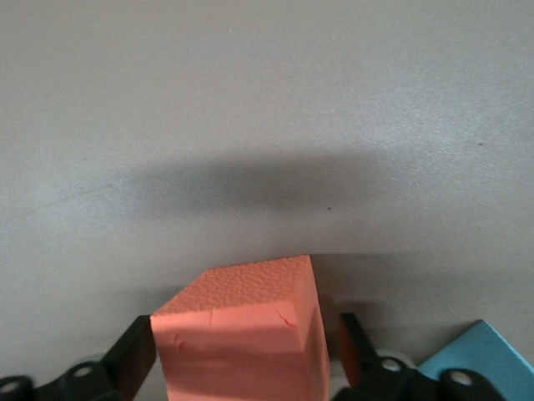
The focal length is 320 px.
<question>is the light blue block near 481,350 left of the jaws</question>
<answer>no</answer>
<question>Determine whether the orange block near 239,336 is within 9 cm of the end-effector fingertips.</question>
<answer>yes</answer>
